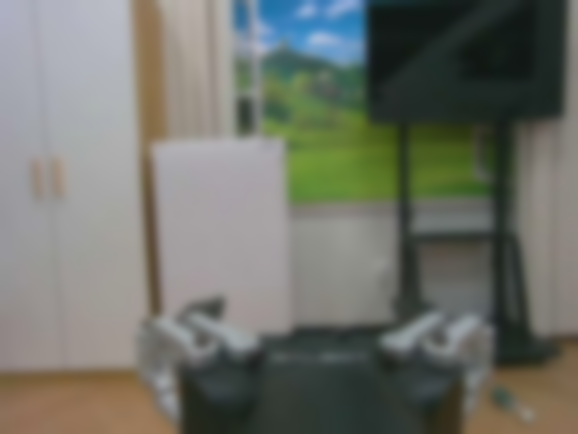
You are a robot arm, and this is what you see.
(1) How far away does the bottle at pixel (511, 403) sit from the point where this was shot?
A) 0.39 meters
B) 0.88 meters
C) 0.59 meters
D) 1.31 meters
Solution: D
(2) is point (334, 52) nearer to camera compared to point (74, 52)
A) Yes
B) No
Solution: B
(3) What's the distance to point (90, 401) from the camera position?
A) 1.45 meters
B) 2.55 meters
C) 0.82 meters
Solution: A
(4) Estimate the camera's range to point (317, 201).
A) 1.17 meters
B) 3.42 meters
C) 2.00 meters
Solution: C
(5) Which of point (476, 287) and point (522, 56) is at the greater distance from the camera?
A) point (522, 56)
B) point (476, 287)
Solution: B
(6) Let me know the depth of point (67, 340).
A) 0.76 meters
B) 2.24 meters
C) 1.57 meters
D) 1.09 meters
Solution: C
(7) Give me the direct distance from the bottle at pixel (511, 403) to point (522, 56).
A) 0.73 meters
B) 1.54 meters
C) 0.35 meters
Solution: B
